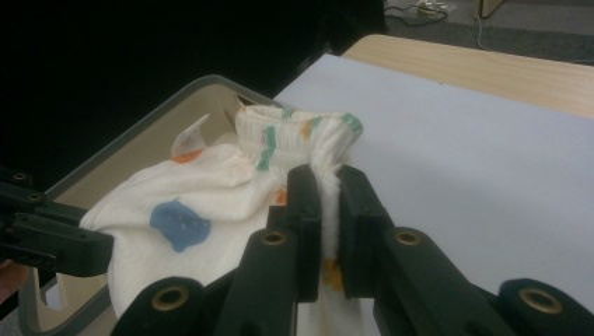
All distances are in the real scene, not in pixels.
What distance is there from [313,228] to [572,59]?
156.1cm

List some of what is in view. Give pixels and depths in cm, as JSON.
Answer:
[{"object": "garment", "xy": [195, 216], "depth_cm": 14.3}, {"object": "elastic waistband", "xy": [329, 164], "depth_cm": 9.7}]

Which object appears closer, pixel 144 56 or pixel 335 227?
pixel 335 227

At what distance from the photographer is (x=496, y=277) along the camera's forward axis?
219 millimetres

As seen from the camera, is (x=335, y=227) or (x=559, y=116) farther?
(x=559, y=116)

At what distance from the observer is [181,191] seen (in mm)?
155

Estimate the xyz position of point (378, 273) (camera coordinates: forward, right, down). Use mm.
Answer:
(76, 21, 27)

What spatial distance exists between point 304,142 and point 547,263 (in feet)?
0.713

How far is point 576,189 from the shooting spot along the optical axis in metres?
0.238

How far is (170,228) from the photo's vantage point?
0.467 ft

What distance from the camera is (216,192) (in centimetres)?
14.7

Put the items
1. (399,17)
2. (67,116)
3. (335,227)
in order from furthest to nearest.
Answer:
(399,17), (67,116), (335,227)

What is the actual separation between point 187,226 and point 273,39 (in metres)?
1.298

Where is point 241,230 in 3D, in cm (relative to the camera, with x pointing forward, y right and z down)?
(13.0, -2.3, 2.7)

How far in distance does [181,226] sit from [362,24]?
56.85 inches

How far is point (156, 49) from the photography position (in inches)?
39.19

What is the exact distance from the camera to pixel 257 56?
4.244 feet

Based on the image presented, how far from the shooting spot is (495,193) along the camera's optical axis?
25.8cm
